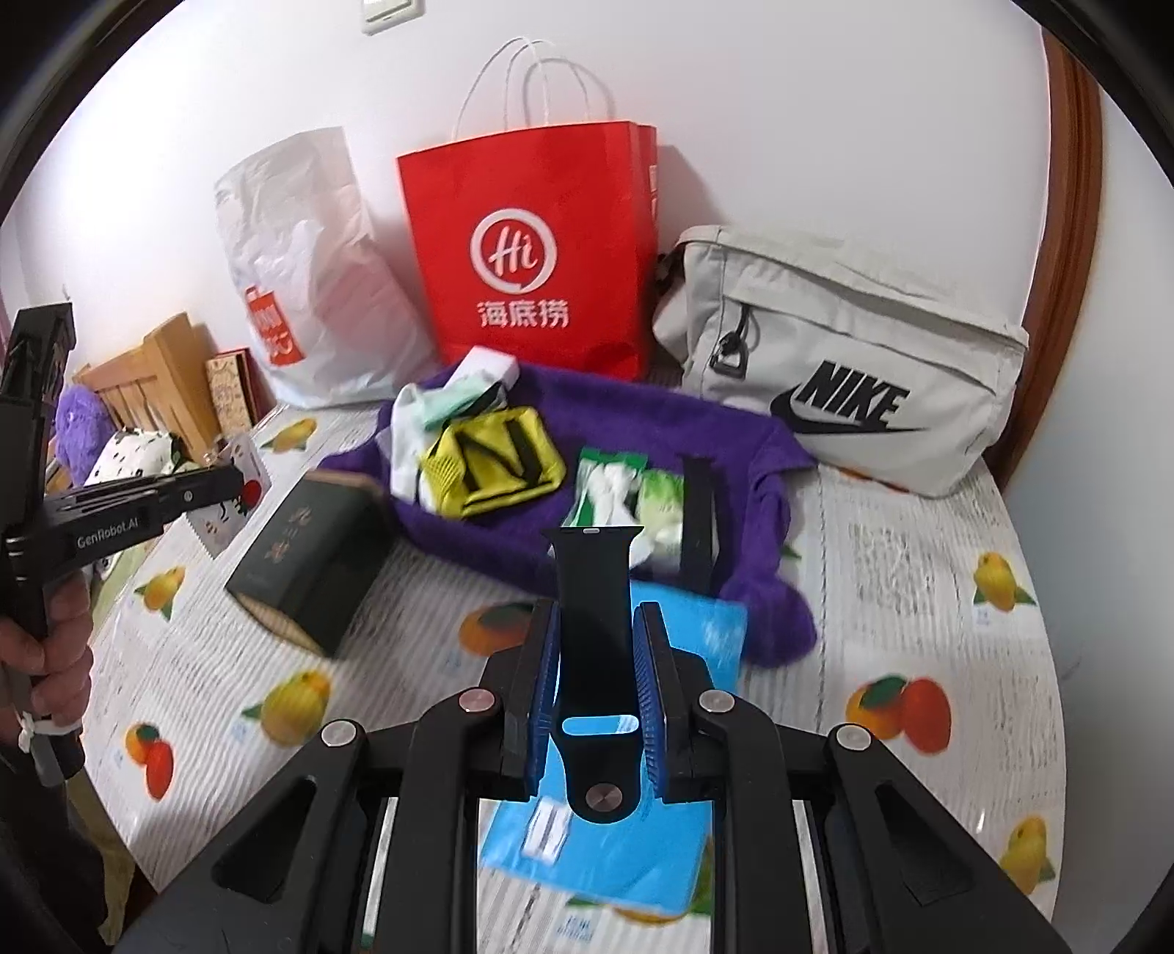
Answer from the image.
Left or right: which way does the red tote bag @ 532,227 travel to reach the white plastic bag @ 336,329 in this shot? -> left
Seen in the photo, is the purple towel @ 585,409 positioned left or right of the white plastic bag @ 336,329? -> right
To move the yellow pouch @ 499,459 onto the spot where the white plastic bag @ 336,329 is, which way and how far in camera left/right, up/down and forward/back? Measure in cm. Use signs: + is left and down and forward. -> (19.4, -14.4, 5.0)
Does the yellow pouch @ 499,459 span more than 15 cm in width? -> No.
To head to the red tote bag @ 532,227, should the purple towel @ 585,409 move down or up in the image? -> up
